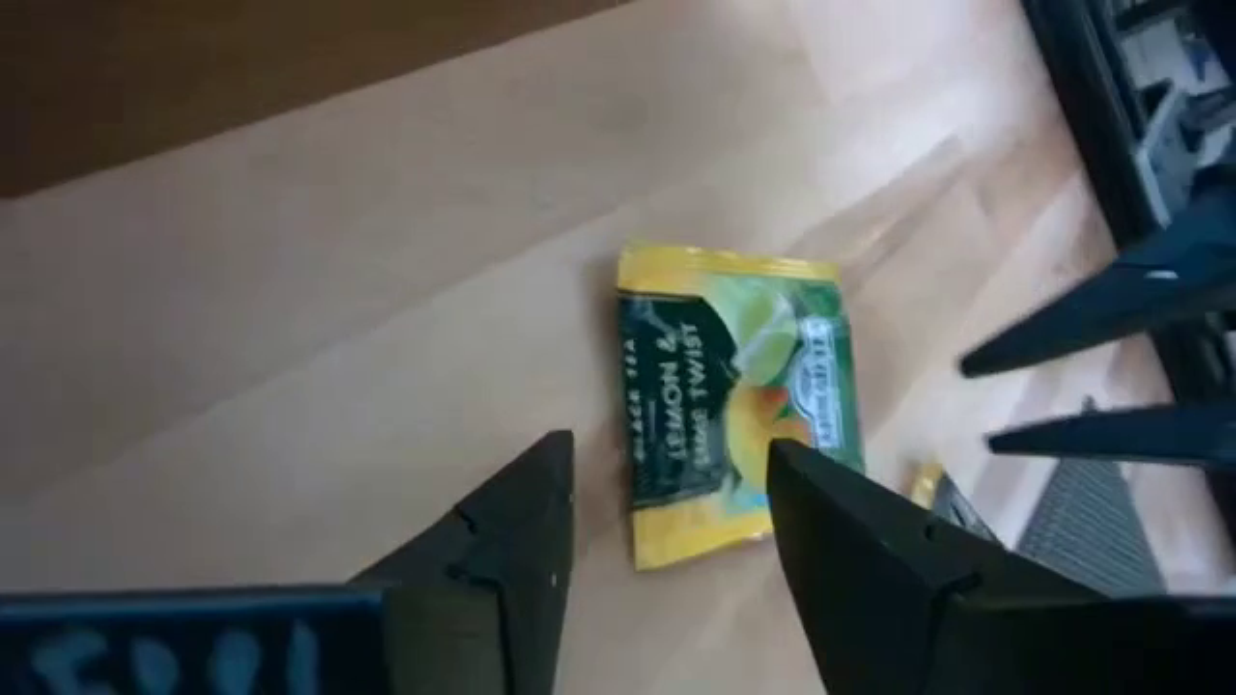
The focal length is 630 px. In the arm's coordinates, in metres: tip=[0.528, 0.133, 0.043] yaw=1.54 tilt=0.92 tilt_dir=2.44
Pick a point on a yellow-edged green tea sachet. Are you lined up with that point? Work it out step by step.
Yellow-edged green tea sachet: at (736, 325)
Going straight down, the gripper lands at: (628, 471)
Offset right in the image ≈ 0.028 m
Offset up in the image ≈ 0.035 m
Image right, in the arm's axes = (cos(yaw), sin(yaw)) = (cos(1.54), sin(1.54)) = (0.031, 1.000)
Image up, in the arm's axes = (-sin(yaw), cos(yaw)) = (-1.000, 0.031)
Move = offset right × image right + offset up × image up = 0.028 × (0.031, 1.000) + 0.035 × (-1.000, 0.031) = (-0.034, 0.029) m
Goal = tip + move = (0.528, 0.133) + (-0.034, 0.029) = (0.494, 0.162) m
Distance to move = √((-0.034)² + 0.029²) = 0.045 m
Lined up (within 0.02 m)? 0.045 ≥ 0.02, so no
